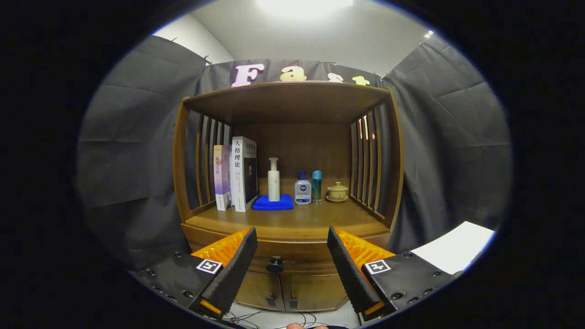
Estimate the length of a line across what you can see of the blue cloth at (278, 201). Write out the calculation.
True size ≈ 12.8 cm
Opposite edges: (255, 203), (292, 201)
Size in the image = √((292 − 255)² + (203 − 201)²) = 37 px
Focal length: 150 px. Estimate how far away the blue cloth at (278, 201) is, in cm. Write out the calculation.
Distance = focal length × true size ÷ size in the image = 150 × 12.8 ÷ 37 = 51.9 cm
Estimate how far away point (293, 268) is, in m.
0.288
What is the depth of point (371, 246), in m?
0.094
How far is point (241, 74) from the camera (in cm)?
101.1
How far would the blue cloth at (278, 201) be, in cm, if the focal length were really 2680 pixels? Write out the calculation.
Distance = focal length × true size ÷ size in the image = 2680 × 12.8 ÷ 37 = 927.1 cm
